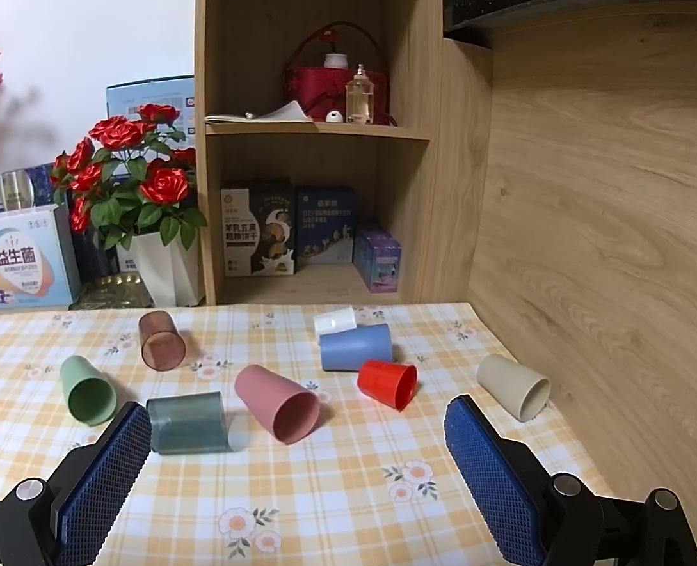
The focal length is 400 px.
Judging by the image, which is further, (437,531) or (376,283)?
(376,283)

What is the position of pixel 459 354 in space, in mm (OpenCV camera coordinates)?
(197, 122, 666)

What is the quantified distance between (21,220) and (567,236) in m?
1.060

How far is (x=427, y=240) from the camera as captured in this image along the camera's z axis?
0.786m

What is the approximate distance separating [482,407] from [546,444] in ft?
0.374

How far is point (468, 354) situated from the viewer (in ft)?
2.195

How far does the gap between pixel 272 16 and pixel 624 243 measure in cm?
90.3

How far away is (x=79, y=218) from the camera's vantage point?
602 mm

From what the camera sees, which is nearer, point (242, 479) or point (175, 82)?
point (242, 479)

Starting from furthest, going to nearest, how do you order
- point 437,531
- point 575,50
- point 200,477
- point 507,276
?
point 507,276
point 575,50
point 200,477
point 437,531

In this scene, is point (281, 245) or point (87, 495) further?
point (281, 245)

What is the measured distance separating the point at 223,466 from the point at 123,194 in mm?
468

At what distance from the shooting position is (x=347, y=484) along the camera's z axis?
0.402 meters

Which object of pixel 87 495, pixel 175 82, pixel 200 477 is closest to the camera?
pixel 87 495

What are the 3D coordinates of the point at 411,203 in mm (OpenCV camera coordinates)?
(135, -167, 821)

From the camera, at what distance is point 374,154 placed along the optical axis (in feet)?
3.383

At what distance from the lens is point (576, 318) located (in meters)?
0.513

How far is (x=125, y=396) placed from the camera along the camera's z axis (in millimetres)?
483

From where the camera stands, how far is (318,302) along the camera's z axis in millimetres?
859

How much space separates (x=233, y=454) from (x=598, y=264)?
533 mm

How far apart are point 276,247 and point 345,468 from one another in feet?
2.053

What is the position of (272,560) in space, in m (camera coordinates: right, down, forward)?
(-0.063, 0.262, 0.302)

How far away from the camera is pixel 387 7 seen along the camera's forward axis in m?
0.809
